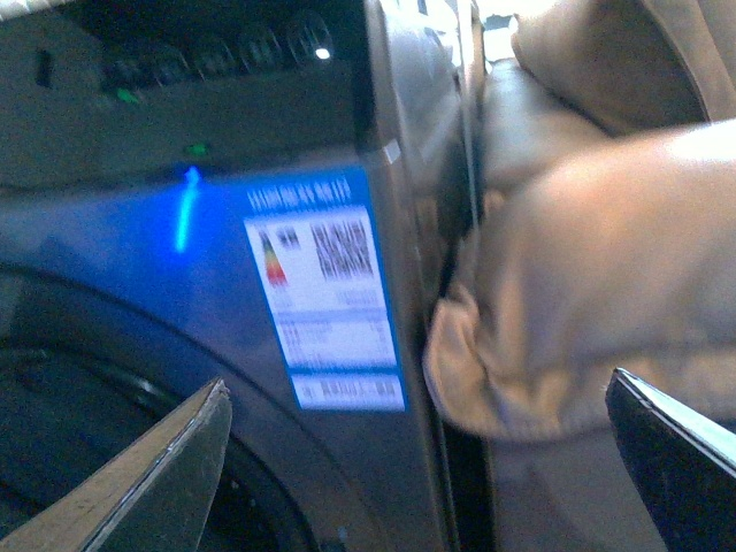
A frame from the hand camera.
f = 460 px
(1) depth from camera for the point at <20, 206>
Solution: around 25.9 centimetres
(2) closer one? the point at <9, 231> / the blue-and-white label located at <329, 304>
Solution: the blue-and-white label located at <329, 304>
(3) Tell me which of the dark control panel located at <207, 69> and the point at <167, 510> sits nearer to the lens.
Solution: the point at <167, 510>
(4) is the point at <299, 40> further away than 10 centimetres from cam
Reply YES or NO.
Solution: YES
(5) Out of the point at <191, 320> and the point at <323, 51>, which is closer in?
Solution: the point at <323, 51>
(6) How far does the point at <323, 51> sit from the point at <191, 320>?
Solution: around 16.2 centimetres
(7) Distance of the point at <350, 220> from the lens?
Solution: around 21.0 centimetres
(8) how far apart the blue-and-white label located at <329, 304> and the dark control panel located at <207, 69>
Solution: around 13.4 centimetres
